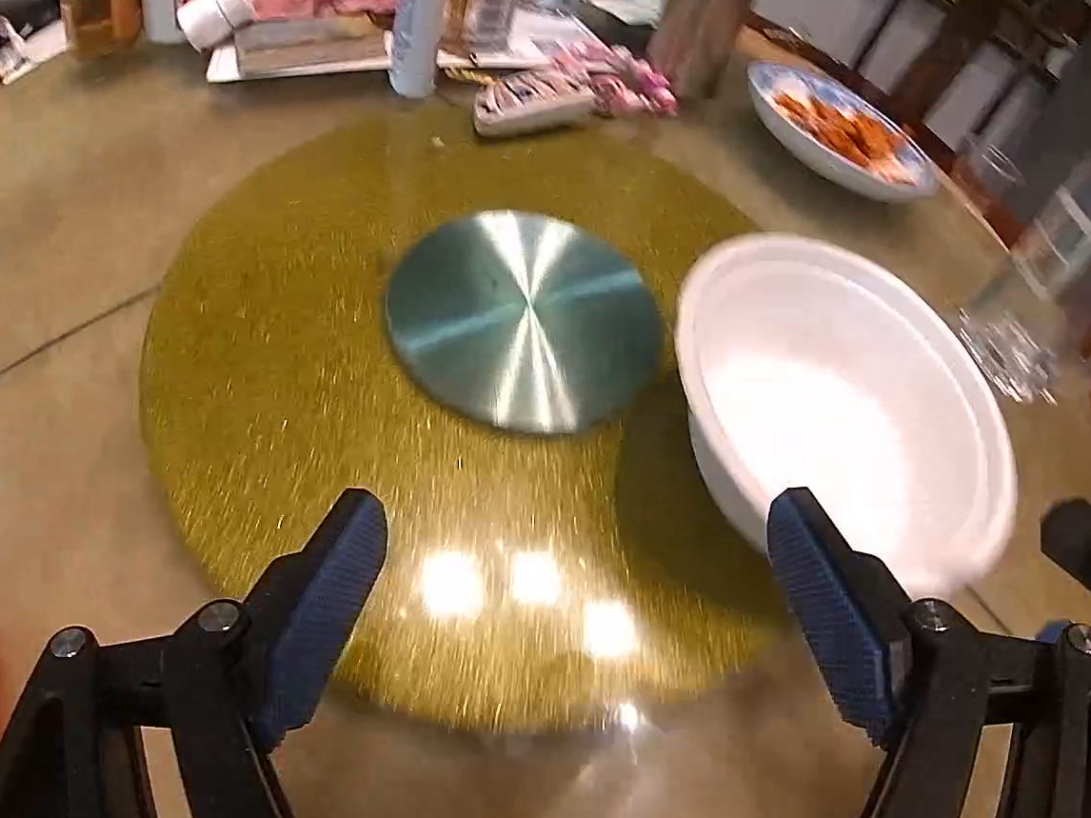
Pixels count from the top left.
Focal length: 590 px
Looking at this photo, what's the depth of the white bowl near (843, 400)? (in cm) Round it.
Around 24cm.
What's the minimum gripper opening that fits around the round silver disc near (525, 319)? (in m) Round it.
Around 0.12m.
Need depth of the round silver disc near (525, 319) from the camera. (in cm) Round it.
Around 24cm.
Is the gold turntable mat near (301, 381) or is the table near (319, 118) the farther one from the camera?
The table.
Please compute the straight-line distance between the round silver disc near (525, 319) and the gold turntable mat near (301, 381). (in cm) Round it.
Around 9cm.
